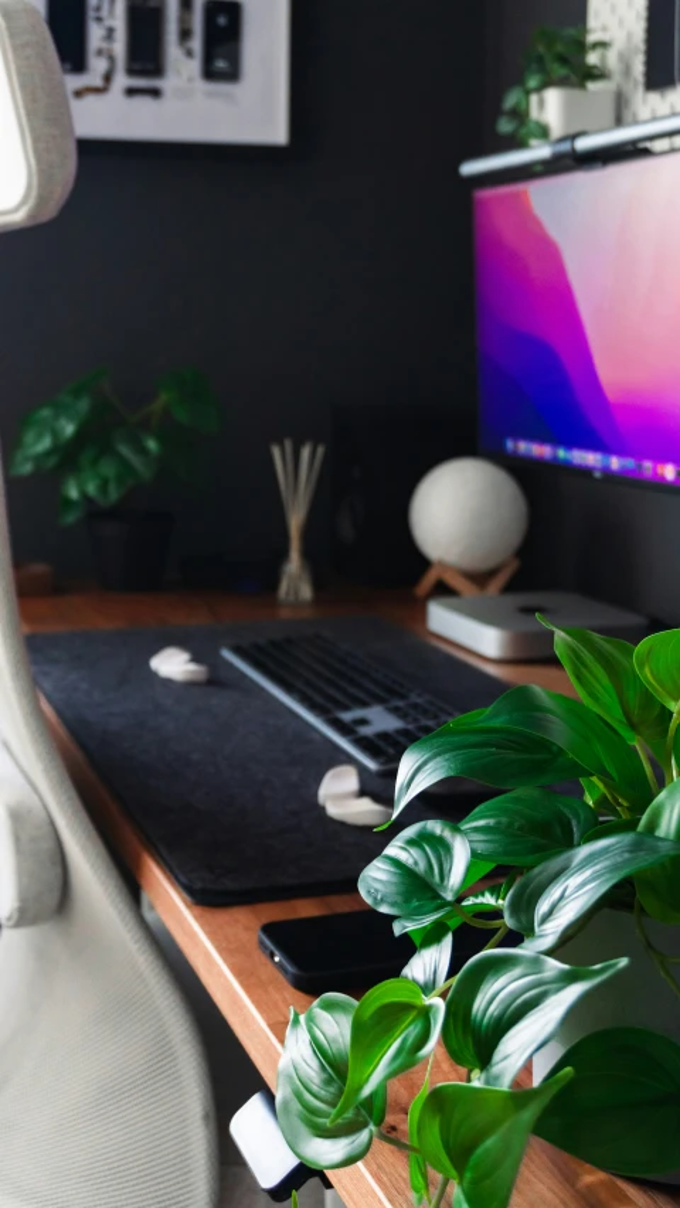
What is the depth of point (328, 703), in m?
1.440
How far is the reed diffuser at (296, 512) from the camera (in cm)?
215.4
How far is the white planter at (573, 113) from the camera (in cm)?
193.1
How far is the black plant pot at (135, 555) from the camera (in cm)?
212.9
